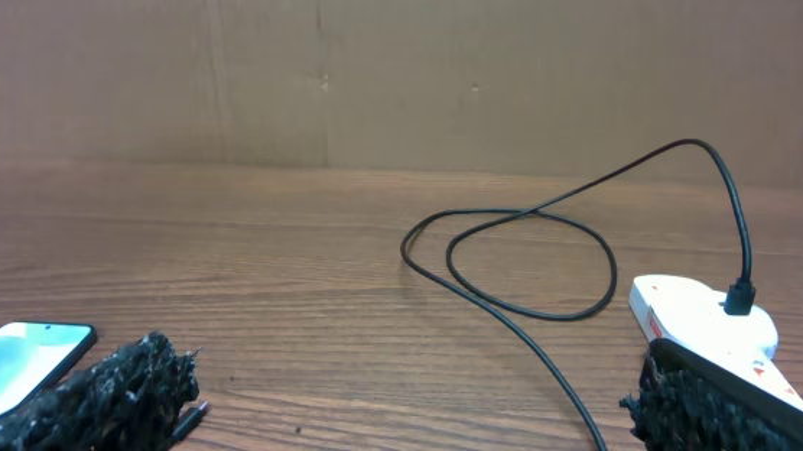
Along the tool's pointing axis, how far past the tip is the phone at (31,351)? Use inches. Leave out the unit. 7.0
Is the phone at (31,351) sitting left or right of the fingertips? left
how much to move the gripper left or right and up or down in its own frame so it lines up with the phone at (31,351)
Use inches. left: 10.8, down: 6.7
